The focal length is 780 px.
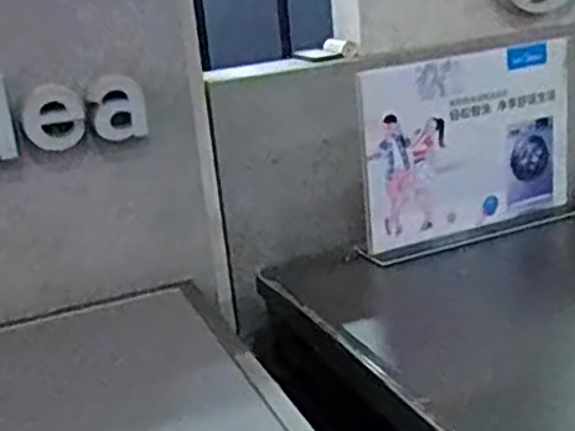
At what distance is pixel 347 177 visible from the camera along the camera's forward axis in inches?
39.79

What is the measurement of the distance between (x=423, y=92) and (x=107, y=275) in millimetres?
425

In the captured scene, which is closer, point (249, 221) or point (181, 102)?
point (181, 102)

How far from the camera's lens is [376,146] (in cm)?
87.1

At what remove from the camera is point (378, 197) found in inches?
34.97

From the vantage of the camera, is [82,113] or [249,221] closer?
[82,113]

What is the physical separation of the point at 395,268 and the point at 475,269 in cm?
11.1

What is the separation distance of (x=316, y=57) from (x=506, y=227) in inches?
12.73

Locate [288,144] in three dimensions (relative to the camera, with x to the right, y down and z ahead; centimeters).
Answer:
(0.1, -9.0, 98.1)

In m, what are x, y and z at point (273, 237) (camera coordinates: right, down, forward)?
(-0.019, 0.028, 1.006)

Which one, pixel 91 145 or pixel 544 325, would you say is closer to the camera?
pixel 91 145

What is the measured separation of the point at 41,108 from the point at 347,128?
382mm

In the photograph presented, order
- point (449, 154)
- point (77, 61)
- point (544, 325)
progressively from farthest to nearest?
point (544, 325)
point (449, 154)
point (77, 61)

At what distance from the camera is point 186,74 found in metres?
0.884

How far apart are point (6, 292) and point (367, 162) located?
437 millimetres

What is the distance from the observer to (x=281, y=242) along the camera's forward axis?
101.2cm

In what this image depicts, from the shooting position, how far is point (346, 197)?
3.342ft

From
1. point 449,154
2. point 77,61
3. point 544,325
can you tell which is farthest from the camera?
point 544,325

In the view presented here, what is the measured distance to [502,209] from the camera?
96.4cm

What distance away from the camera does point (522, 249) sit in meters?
1.081

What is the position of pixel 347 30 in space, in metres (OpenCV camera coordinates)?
(0.079, -0.244, 1.025)

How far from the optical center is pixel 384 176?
886mm

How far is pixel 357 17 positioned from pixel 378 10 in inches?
1.10
